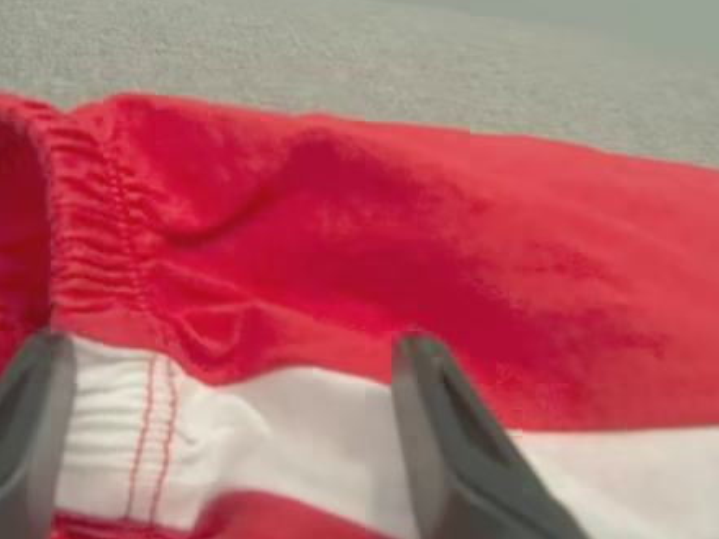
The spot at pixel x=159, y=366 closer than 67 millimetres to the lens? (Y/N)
N
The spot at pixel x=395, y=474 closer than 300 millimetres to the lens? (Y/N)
Y
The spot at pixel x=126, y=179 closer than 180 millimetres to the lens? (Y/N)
Y
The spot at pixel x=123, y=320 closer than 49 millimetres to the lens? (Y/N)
N
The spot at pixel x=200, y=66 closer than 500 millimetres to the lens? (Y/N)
Y
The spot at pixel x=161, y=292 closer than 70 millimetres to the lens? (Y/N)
N
